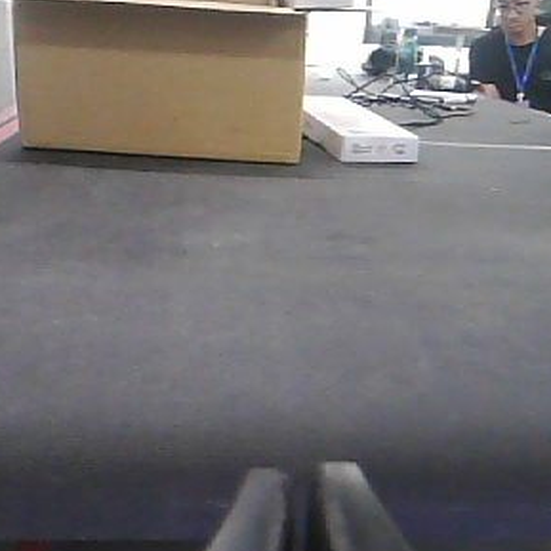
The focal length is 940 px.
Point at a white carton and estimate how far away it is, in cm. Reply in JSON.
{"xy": [346, 126], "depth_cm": 167.5}
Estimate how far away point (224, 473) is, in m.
0.608
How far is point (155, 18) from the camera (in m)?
1.462
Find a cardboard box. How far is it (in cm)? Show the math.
Pixel: (132, 77)
Edges: (15, 67), (302, 86)
Size in the image = √((302 − 15)² + (86 − 67)²) = 288 px
Physical size ≈ 45.3 cm
Depth = focal length × physical size / size in the image = 940 × 45.3 / 288 = 147.9 cm
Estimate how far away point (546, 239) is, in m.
1.147
